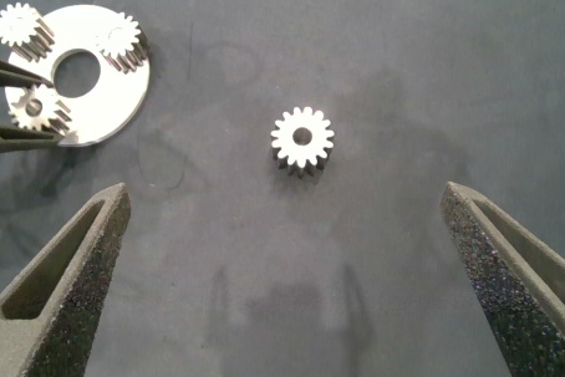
Q: How wide is the smaller gear seen at <39, 112> where the fingers would close on it in cm? Roughly is fine. Return JSON.
A: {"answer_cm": 5}
